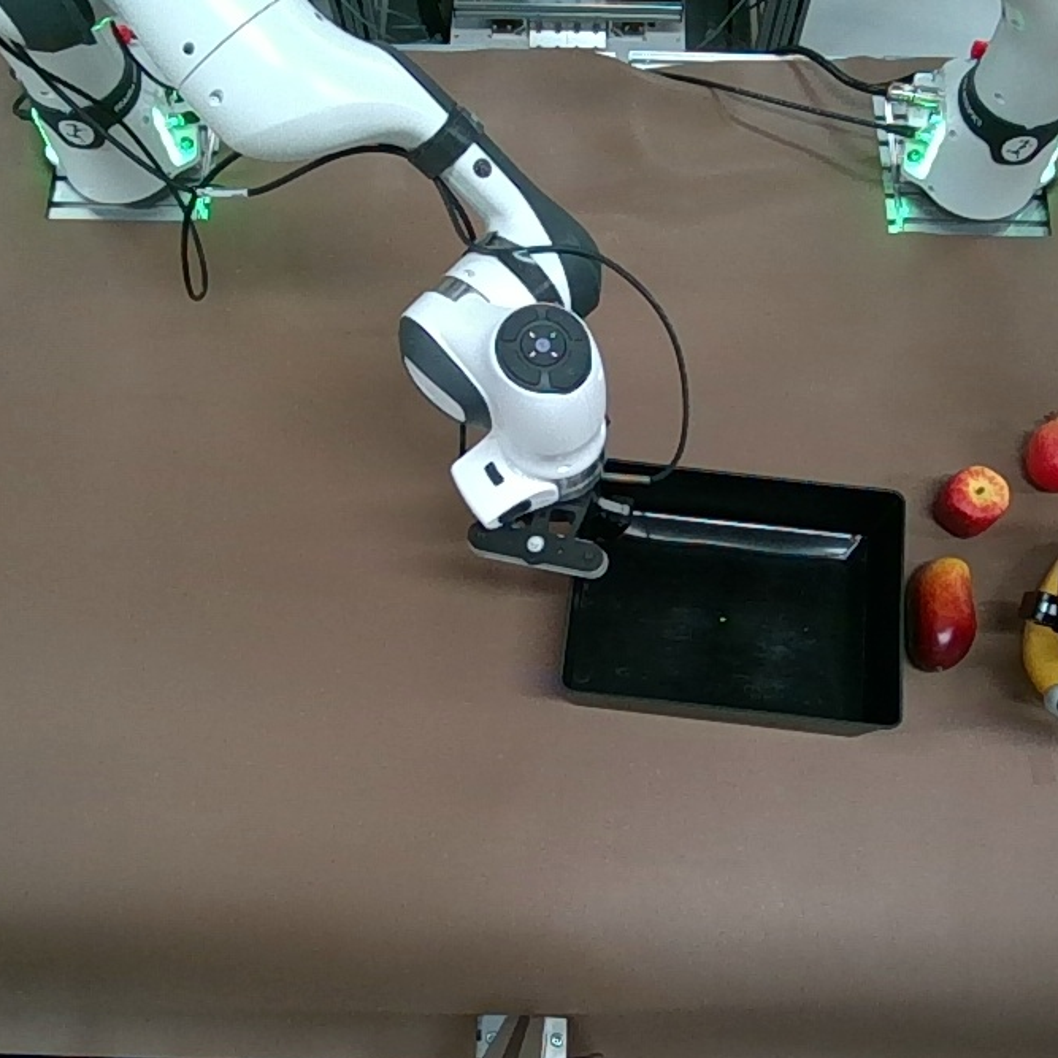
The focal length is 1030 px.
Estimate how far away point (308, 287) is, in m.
1.228
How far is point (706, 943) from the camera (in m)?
0.994
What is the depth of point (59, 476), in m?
1.149
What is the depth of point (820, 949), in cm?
99.0
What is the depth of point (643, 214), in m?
1.252
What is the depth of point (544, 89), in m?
1.308
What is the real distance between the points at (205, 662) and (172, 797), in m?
0.139
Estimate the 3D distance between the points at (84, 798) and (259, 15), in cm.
74.4
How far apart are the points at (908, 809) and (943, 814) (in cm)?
3.5
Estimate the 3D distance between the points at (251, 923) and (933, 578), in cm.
76.1
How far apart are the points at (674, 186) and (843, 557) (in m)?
0.503
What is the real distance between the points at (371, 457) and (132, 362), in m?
0.306
